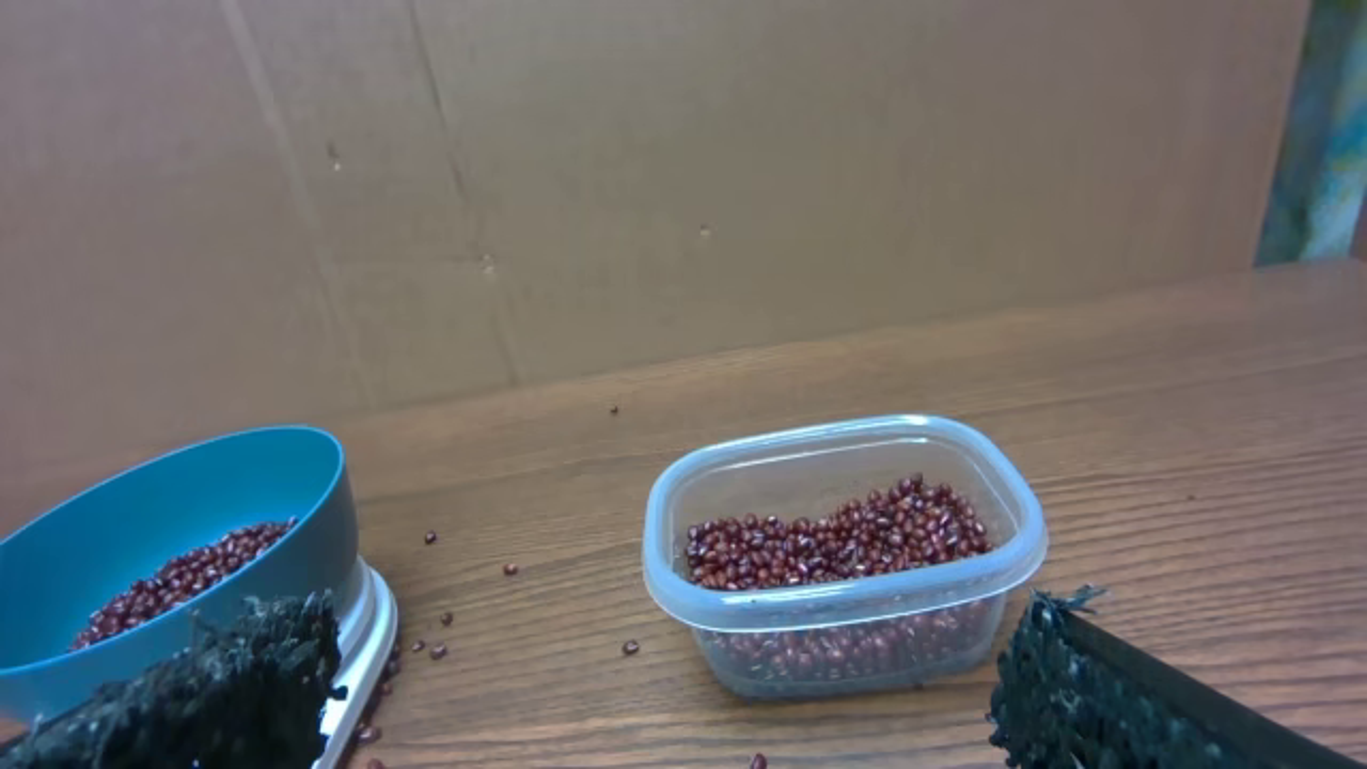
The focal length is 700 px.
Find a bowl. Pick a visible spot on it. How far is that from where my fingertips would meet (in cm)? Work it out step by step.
Where the fingertips would meet: at (676, 635), depth: about 9.5 cm
Bowl: at (919, 616), depth: about 25.8 cm
Ahead = object depth - fingertip depth = 25.8 - 9.5 = 16.3 cm
Right of the fingertips: about 9.1 cm
Down from the fingertips: about 5.3 cm
Straight-line distance = sqrt(ahead^2 + right^2 + down^2) = sqrt(16.3^2 + 9.1^2 + 5.3^2) = 19.4 cm
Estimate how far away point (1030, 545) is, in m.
0.25
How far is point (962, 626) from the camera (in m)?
0.27
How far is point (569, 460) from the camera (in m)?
0.51
